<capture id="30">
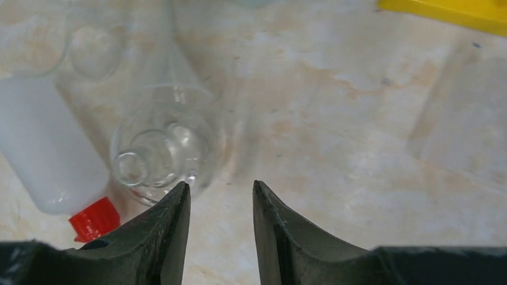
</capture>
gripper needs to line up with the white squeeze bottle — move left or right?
Left.
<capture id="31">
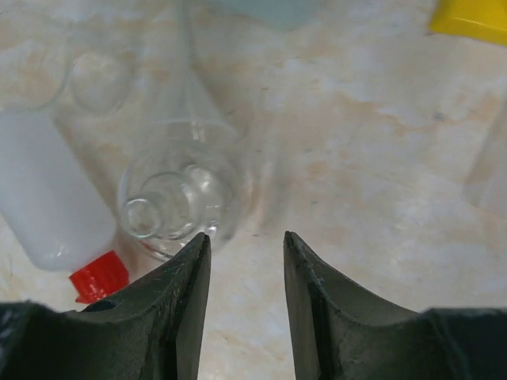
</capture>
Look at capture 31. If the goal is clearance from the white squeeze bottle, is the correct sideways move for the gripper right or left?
Right.
